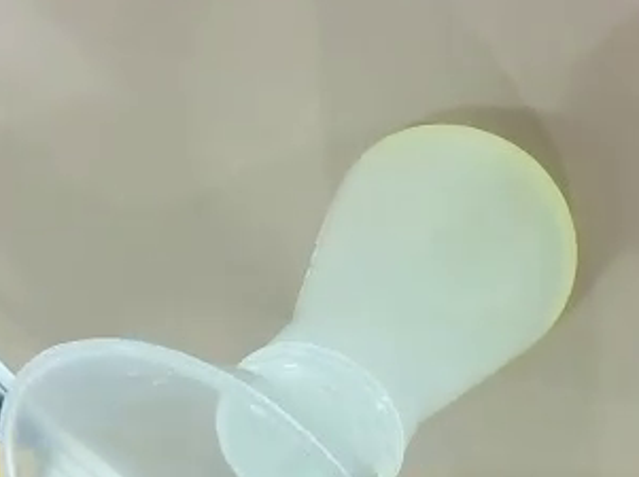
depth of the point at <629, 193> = 28.8 centimeters
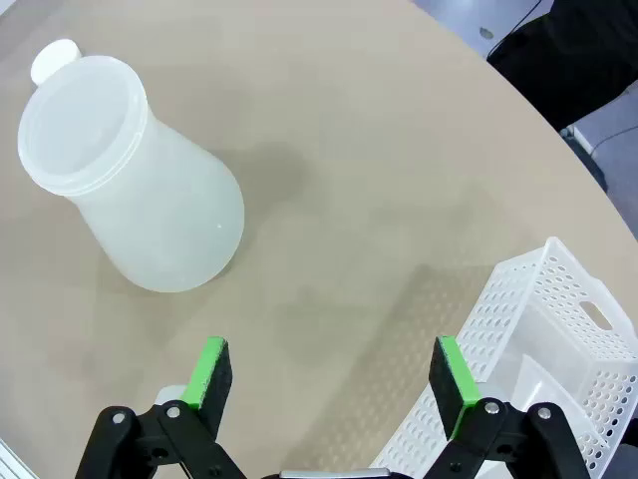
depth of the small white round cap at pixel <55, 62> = 23.3 centimeters
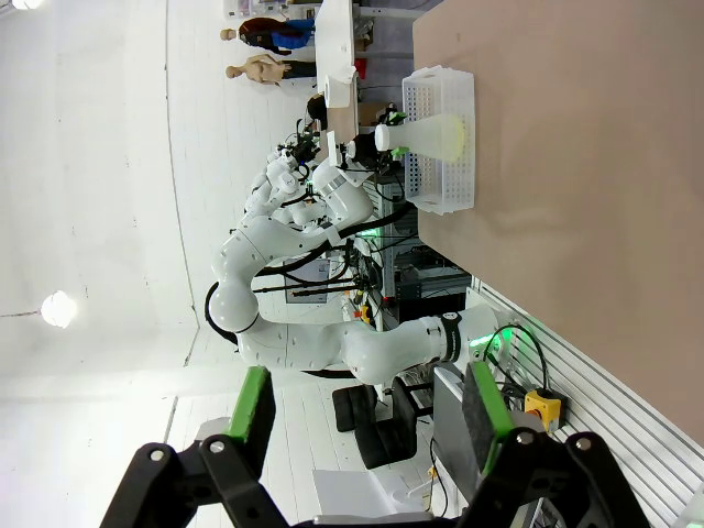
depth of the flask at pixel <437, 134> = 73.4 centimeters
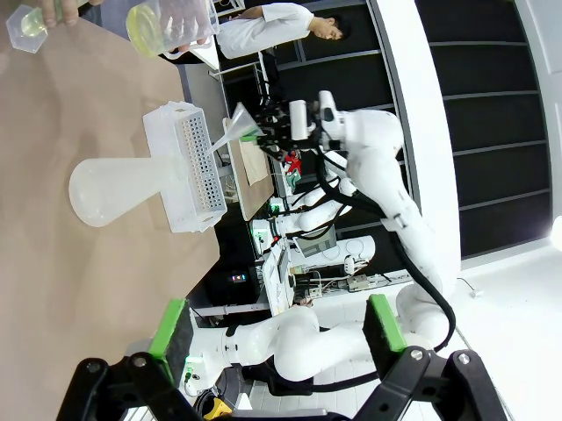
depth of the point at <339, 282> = 464.1 centimeters
